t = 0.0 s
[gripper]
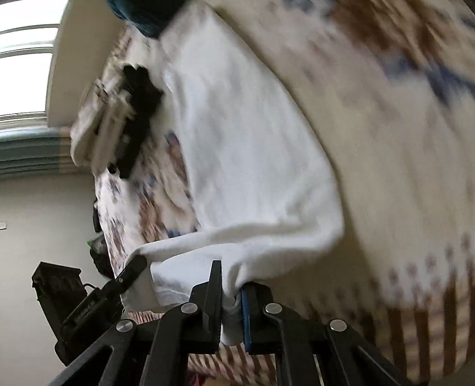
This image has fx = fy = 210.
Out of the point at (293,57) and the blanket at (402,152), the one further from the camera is the point at (293,57).
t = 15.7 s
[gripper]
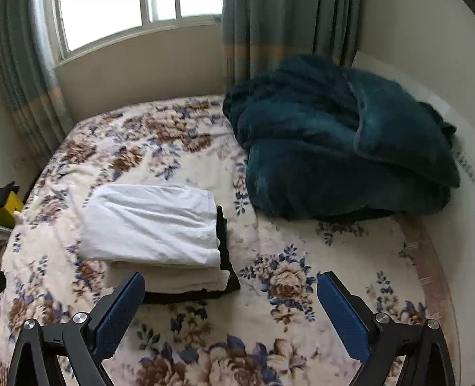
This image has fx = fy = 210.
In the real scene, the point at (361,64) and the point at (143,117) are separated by 134.1 cm, point to point.
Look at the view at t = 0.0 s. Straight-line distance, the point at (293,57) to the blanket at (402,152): 16.1 cm.
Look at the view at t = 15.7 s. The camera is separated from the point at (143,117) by 97.7 cm.
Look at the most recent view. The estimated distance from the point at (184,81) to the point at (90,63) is 71.5 cm.
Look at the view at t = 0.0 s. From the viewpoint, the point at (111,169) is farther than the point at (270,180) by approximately 36.0 cm.
